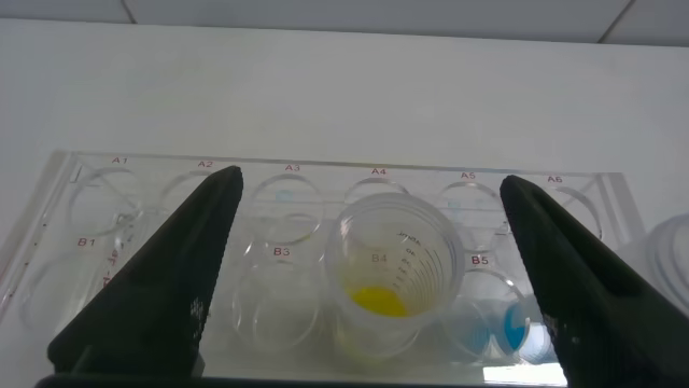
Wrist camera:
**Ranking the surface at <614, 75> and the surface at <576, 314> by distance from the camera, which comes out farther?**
The surface at <614, 75>.

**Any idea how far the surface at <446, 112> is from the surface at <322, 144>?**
9.4 centimetres.

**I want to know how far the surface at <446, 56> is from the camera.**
28.1 centimetres.

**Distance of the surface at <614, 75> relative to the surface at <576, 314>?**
28.8 centimetres.

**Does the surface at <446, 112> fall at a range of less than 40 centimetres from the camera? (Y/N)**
Y.

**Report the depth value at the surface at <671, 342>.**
6.2 centimetres.

